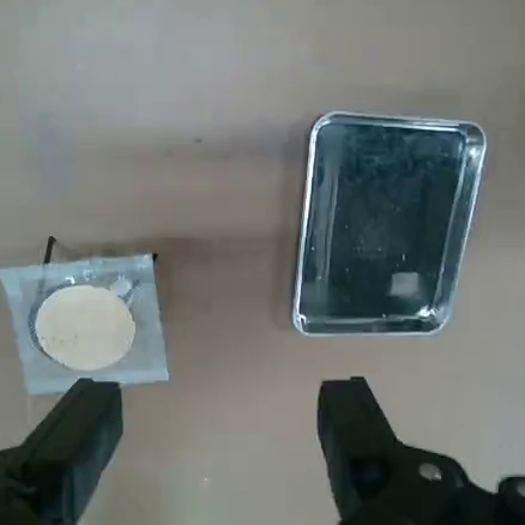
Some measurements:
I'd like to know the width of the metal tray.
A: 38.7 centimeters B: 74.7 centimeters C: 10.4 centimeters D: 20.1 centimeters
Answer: D
